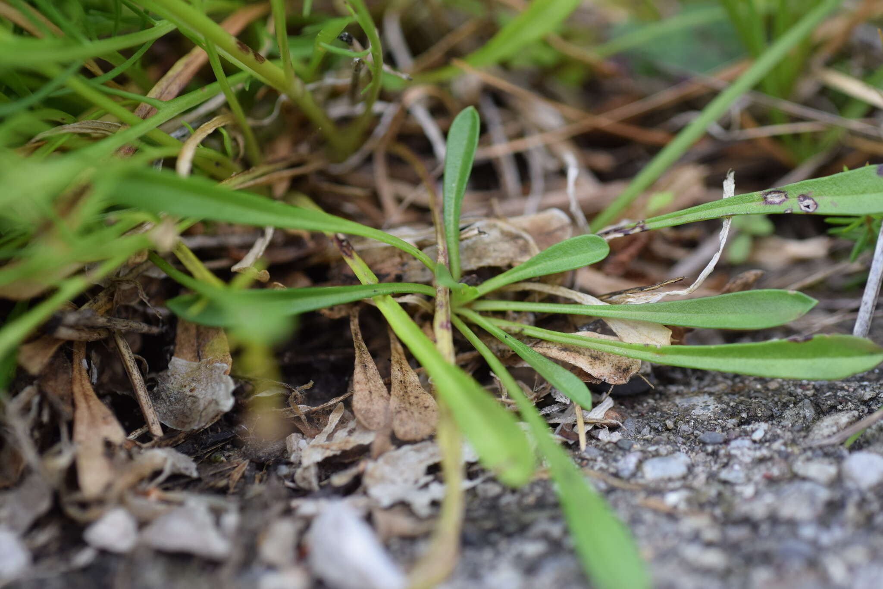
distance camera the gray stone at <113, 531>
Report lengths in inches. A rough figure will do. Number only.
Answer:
4
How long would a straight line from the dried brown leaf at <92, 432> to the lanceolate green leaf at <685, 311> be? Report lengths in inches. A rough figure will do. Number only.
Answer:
3
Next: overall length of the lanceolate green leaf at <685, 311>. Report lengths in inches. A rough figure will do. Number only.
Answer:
2
